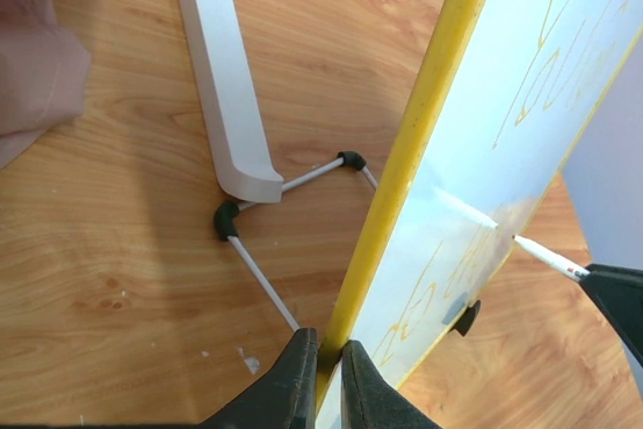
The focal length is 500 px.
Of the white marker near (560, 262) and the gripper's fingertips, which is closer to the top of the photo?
The white marker near (560, 262).
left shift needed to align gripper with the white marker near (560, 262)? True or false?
False.
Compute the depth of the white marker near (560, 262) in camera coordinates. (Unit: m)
About 0.33m.
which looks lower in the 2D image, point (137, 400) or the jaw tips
Point (137, 400).
